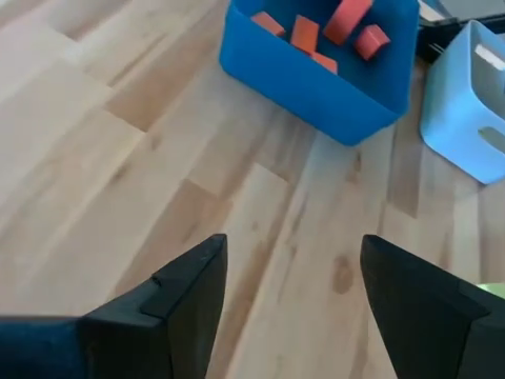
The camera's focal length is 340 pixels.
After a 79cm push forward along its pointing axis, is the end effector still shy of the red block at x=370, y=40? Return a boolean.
false

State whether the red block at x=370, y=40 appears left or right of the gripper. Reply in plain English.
That's right.

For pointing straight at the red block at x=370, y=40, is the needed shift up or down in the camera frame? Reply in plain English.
Up, in the image.

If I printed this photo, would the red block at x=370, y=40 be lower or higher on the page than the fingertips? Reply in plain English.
The red block at x=370, y=40 is higher in the photo.

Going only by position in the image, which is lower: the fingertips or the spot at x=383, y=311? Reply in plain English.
In the image, the spot at x=383, y=311 appears lower than the fingertips.

